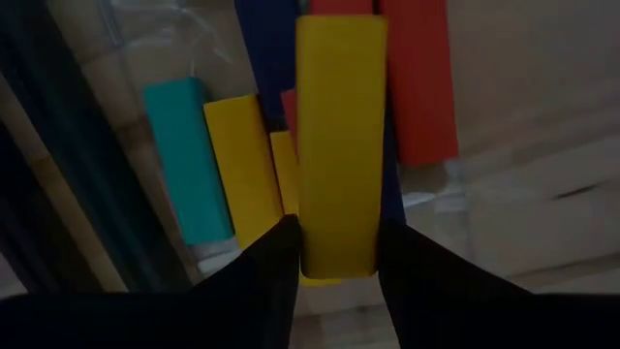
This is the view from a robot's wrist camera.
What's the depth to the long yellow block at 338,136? 0.088 meters
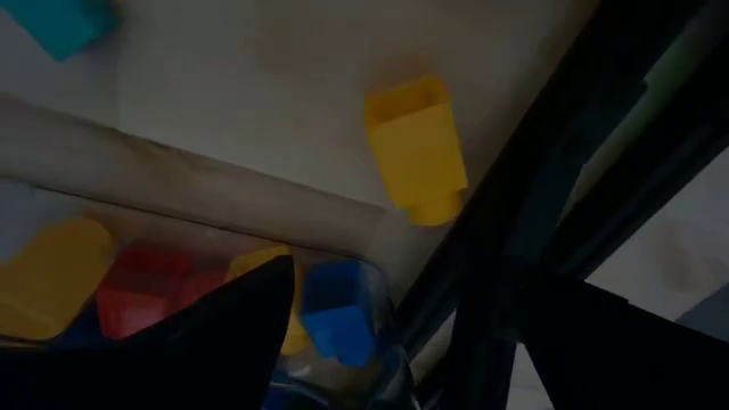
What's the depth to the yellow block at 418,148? 0.133 meters
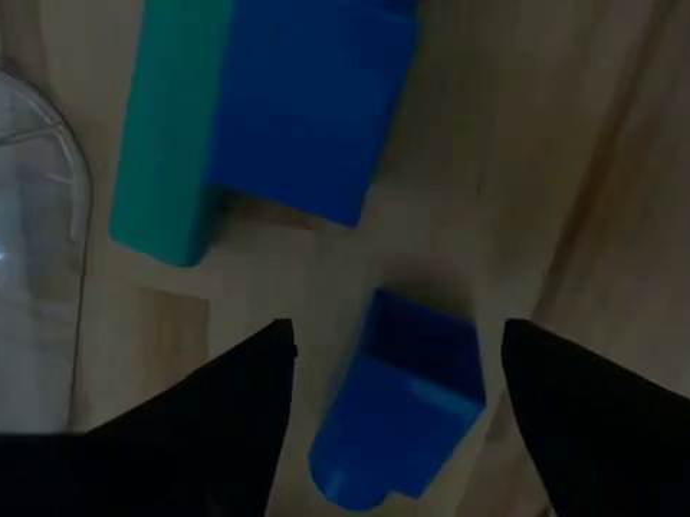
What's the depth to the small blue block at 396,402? 0.101 meters
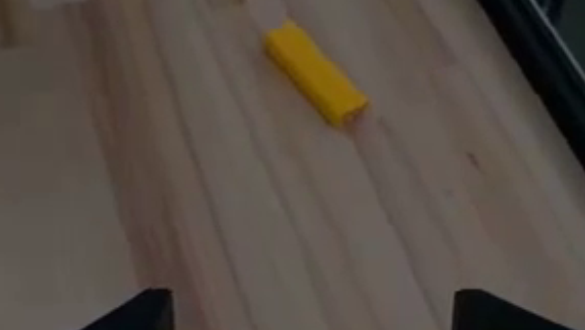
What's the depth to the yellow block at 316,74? 0.410 meters
